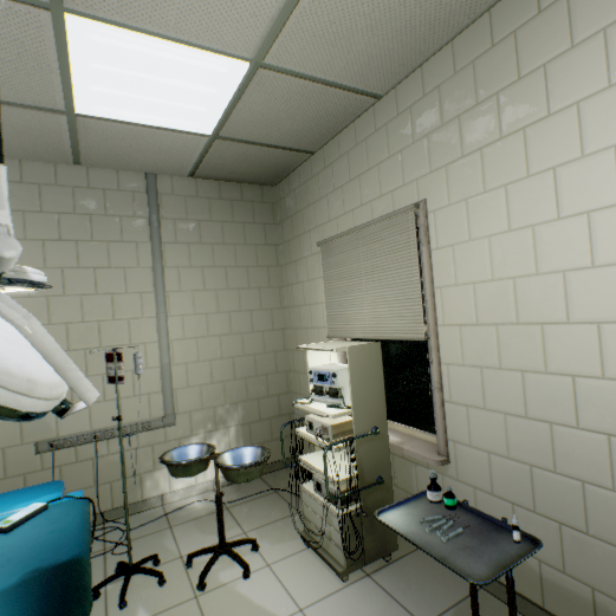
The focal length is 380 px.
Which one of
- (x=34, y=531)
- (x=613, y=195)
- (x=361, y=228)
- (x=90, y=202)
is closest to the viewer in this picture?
(x=613, y=195)

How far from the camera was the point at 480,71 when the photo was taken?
2083 mm

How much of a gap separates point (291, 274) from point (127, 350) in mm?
1848

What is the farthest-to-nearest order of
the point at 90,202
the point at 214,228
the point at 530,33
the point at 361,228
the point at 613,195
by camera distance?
the point at 214,228, the point at 90,202, the point at 361,228, the point at 530,33, the point at 613,195

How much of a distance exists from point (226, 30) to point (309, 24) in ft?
1.45

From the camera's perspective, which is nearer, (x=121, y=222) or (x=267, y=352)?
(x=121, y=222)

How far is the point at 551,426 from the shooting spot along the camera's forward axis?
6.13ft

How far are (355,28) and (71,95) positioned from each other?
1863 millimetres

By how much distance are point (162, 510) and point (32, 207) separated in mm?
3010

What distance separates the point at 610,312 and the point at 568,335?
8.2 inches

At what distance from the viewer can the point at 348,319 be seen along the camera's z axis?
3.31m

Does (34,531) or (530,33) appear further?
(530,33)

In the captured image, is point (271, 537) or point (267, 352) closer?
point (271, 537)

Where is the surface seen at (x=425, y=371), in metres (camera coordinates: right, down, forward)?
(0.87, 0.47, 2.77)

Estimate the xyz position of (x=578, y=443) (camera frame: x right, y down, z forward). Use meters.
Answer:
(1.29, 0.65, 1.76)

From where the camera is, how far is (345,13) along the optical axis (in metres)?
1.96

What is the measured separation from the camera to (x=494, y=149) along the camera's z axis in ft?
6.69

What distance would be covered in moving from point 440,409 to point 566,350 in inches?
35.8

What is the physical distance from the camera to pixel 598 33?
5.20 ft

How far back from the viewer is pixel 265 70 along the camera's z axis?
237cm

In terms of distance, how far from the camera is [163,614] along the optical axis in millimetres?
2335

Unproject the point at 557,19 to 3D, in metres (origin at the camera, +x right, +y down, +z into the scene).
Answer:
(1.16, -1.34, 1.72)

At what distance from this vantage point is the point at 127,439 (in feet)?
12.0
